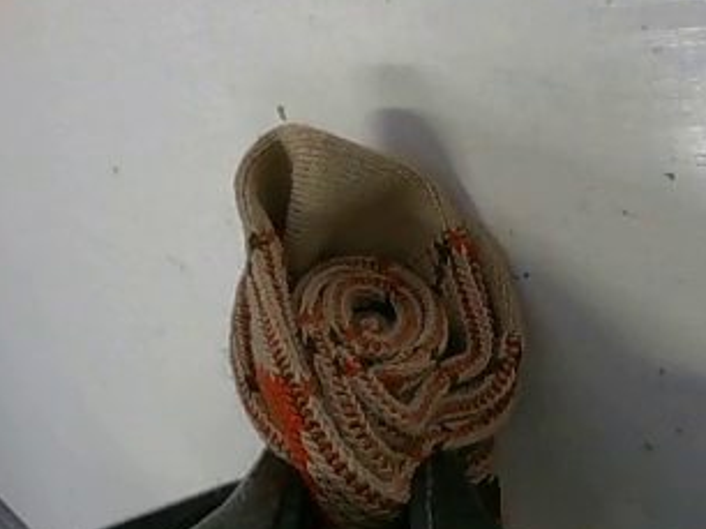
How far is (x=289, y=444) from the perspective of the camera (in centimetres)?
12.2

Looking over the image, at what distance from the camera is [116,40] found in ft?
0.709

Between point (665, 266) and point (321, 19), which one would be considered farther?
point (321, 19)

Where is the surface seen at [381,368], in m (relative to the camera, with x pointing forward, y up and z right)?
(0.126, -0.015, 0.004)

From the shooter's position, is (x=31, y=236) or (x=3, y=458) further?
(x=3, y=458)

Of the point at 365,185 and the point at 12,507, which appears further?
the point at 12,507

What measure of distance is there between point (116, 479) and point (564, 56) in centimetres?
30.3

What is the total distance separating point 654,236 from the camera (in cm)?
11.6

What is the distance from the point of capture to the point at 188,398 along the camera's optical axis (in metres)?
0.271

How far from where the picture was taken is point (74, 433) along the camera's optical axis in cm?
39.3

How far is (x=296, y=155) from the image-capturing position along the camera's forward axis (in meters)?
0.137

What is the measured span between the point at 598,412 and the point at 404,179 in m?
0.046

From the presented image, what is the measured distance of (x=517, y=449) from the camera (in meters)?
0.154

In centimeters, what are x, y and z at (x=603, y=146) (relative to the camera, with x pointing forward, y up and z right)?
(11.7, 1.5, 3.2)

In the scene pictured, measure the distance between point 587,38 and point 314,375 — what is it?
0.056 m

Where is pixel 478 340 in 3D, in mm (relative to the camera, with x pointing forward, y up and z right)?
(133, -11, 19)

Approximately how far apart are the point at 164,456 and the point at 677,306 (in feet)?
0.746

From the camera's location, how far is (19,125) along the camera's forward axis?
0.294 meters

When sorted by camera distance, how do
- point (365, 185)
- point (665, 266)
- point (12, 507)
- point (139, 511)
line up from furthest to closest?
point (12, 507)
point (139, 511)
point (365, 185)
point (665, 266)

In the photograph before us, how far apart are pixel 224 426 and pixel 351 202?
0.439ft

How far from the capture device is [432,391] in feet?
0.418

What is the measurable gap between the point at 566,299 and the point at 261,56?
0.249 ft

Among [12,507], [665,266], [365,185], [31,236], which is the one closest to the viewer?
[665,266]
